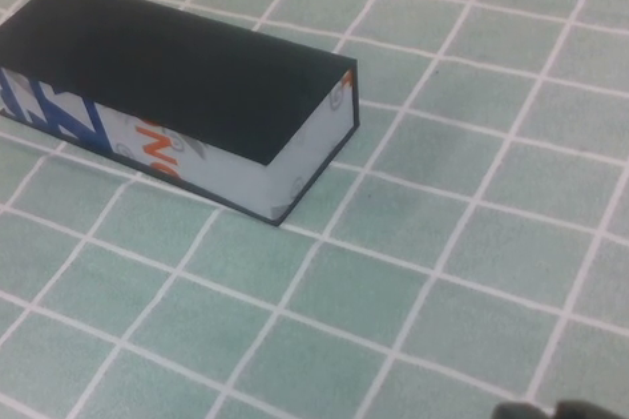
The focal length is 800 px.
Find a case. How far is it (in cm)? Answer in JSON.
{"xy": [174, 89], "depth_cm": 35.3}
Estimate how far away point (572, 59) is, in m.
0.379
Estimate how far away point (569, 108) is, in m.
0.362
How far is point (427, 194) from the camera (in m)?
0.345
